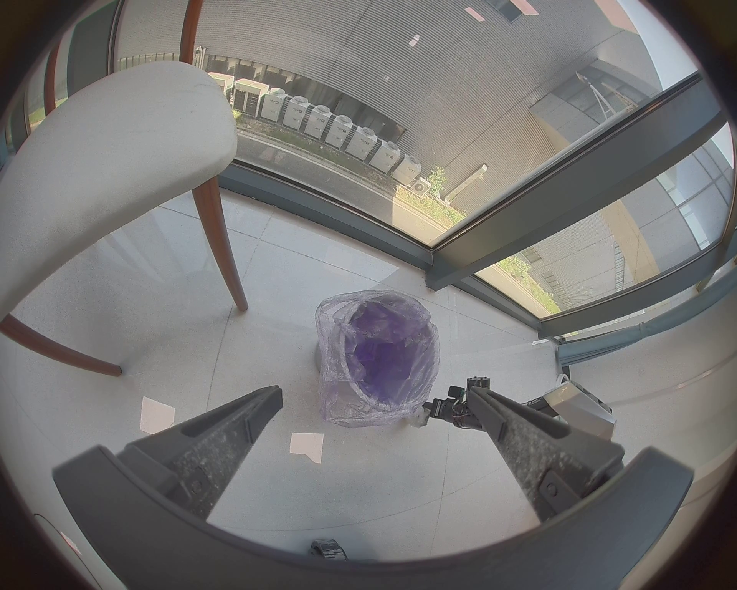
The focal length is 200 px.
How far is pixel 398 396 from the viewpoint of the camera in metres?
0.330

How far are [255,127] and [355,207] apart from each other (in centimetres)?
41.7

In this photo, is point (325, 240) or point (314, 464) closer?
point (314, 464)

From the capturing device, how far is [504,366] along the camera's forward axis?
0.980 meters

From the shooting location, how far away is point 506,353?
1.026 metres

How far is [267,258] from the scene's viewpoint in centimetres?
52.1

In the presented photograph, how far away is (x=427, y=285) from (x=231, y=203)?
77.1cm

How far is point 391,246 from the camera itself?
0.721m

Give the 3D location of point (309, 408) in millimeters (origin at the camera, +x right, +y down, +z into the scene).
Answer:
(-148, 288, 456)

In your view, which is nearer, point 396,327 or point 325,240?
point 396,327

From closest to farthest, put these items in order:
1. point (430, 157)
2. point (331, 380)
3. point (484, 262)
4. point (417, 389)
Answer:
point (331, 380), point (417, 389), point (430, 157), point (484, 262)

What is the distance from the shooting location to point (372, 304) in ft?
1.181

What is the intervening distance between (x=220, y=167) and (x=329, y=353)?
0.259 m

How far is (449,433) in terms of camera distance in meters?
0.643

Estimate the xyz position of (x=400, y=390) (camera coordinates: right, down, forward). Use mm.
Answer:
(59, 170, 338)

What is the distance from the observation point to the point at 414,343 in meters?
0.397

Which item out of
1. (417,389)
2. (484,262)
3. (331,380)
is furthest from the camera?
(484,262)

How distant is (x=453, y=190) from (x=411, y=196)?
14.0 centimetres

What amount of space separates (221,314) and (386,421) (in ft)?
1.435

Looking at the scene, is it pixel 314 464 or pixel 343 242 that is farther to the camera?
pixel 343 242

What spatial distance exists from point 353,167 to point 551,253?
3.120ft

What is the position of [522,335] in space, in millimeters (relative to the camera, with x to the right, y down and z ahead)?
(1138, 292, 1234)

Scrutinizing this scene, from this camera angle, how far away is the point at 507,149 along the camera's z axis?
1.350 ft
